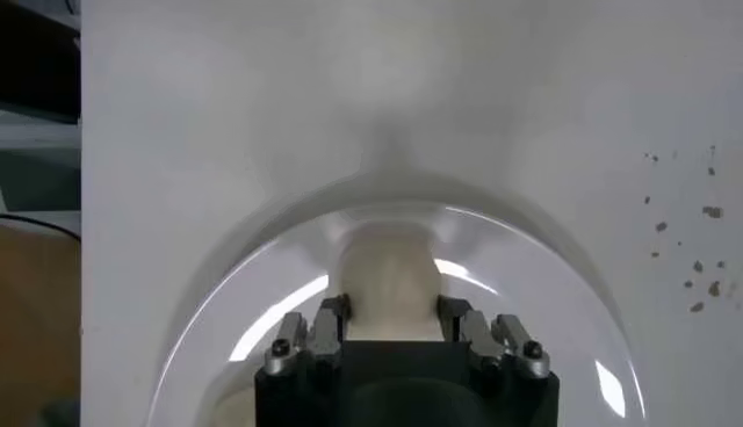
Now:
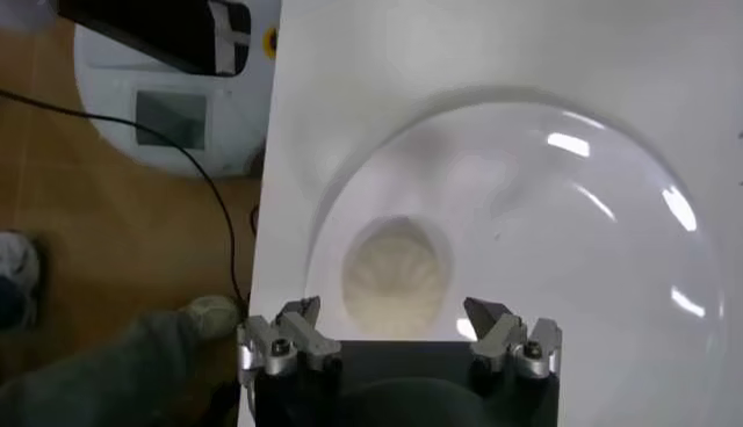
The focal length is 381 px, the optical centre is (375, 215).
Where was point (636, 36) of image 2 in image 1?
[523, 95]
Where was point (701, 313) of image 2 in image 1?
[622, 411]
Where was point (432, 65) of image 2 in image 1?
[286, 153]
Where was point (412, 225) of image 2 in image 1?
hidden
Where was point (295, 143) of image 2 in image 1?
[121, 270]
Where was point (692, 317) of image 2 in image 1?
[616, 419]
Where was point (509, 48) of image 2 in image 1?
[378, 122]
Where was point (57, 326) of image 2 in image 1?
out of view
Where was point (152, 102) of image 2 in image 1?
[20, 160]
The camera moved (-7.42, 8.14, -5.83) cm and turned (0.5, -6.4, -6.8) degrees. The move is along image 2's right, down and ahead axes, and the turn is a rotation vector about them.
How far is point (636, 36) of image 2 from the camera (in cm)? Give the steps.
Same point in image 1: (523, 95)
Lens distortion: small
Corrected for the turn = (523, 95) rotated by (-0.5, 6.4, 6.8) degrees = (588, 114)
Shift in y = 114 − 36 = 78 px
Pixels from centre = 114 − 215 = -101 px
Depth = (focal length × move down − pixels from centre × move ahead) / shift = (381 × 8.14 − (-101) × (-5.83)) / 78 = (3101.34 − 588.83) / 78 = 2512.51 / 78 = 32.2 cm
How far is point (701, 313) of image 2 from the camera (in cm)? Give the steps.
Same point in image 1: (622, 411)
Lens distortion: small
Corrected for the turn = (622, 411) rotated by (-0.5, 6.4, 6.8) degrees = (660, 464)
Shift in y = 464 − 313 = 151 px
Pixels from centre = 464 − 215 = 249 px
Depth = (focal length × move down − pixels from centre × move ahead) / shift = (381 × 8.14 − 249 × (-5.83)) / 151 = (3101.34 − (-1451.67)) / 151 = 4553.01 / 151 = 30.2 cm
